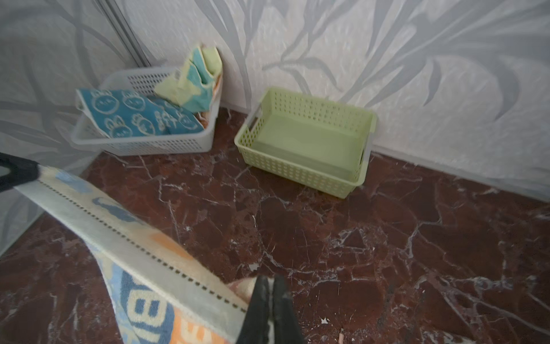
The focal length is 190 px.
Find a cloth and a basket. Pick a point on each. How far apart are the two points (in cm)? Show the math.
Cloth: pixel (123, 113), depth ≈ 47.4 cm
Basket: pixel (304, 138), depth ≈ 54.6 cm
Gap across the image ≈ 45.8 cm
Depth gap = 54.6 − 47.4 = 7.2 cm
Total distance = √(gap across the image² + depth gap²) = √(45.8² + 7.2²) = 46.4 cm
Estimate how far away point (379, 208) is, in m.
0.446
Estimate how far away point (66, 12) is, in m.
0.482
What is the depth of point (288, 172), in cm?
46.1
